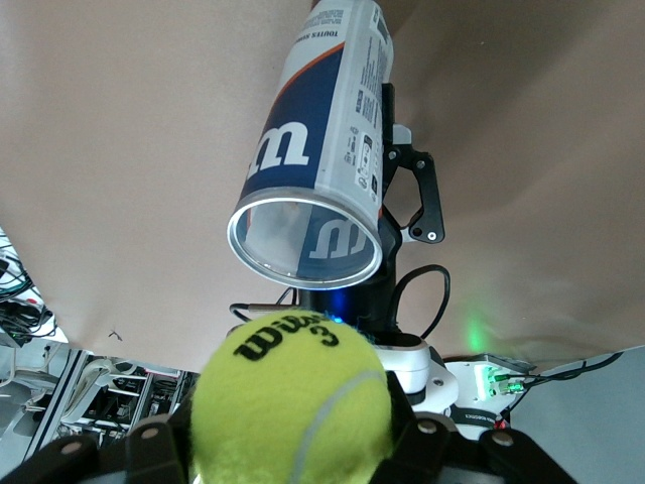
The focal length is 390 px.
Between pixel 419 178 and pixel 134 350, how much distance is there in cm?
119.1

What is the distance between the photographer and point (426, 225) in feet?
0.903

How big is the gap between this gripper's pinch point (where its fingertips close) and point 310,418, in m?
0.049

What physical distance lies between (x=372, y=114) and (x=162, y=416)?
18.1cm

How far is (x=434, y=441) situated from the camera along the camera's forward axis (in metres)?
0.104

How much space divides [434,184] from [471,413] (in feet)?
2.531

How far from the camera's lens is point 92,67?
36.2 cm

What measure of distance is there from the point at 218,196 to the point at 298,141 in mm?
331

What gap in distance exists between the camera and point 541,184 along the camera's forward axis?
427 mm

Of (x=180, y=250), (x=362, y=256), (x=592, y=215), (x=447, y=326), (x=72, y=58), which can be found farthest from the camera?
(x=447, y=326)

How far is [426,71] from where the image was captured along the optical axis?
0.332 m

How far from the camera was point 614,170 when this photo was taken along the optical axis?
40.1 cm

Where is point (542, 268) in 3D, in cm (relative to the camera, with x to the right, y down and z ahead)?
(31.7, 3.7, 56.4)

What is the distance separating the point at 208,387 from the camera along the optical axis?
5.02 inches

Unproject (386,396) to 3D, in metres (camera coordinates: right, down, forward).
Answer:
(0.021, 0.052, 0.132)

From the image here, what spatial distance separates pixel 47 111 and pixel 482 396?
919 millimetres

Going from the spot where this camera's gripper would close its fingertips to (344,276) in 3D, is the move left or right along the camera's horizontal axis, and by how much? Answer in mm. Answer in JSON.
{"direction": "right", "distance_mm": 22}

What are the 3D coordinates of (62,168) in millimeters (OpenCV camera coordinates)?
(-334, -95, 493)

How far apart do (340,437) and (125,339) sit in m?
1.167

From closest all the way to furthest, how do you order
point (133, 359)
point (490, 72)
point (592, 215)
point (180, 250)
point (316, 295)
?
point (316, 295), point (490, 72), point (592, 215), point (180, 250), point (133, 359)

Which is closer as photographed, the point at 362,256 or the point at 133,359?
the point at 362,256

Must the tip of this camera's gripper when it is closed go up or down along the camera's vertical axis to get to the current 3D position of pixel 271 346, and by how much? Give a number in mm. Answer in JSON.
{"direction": "up", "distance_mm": 25}

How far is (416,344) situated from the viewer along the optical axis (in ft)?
0.953

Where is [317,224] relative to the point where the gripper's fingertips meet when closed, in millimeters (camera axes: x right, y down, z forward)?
(6, -72, 76)

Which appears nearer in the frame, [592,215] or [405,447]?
[405,447]

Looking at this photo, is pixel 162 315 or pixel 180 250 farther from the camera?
pixel 162 315

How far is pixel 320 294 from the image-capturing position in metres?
0.279
